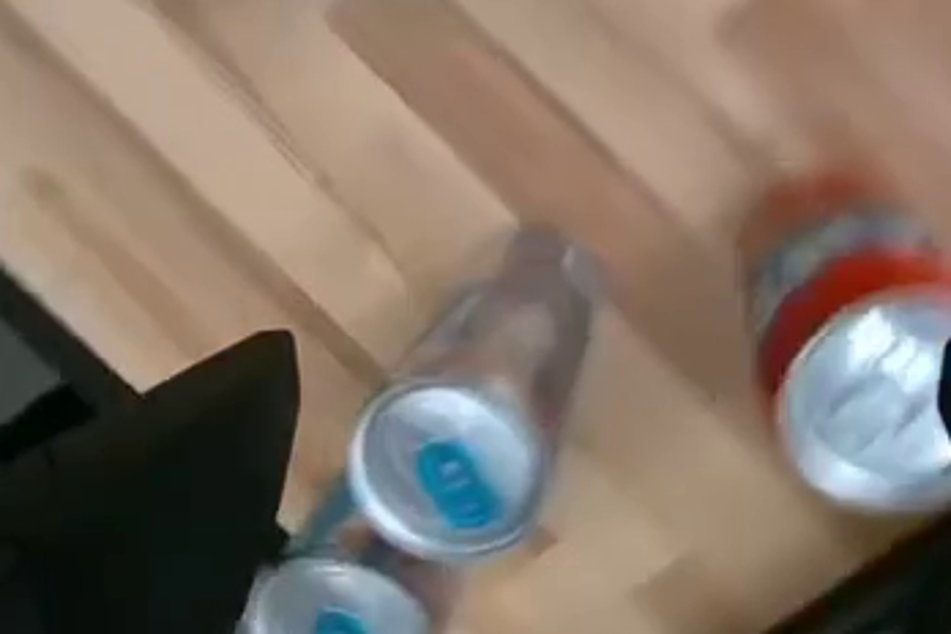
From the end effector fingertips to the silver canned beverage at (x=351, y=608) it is 17 centimetres.
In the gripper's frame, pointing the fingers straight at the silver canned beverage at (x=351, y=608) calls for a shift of 7 centimetres to the left and 12 centimetres down.
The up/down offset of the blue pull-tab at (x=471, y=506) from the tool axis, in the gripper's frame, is 9 centimetres down.
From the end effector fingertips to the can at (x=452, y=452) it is 12 centimetres.
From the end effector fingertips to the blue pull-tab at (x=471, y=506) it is 13 centimetres.
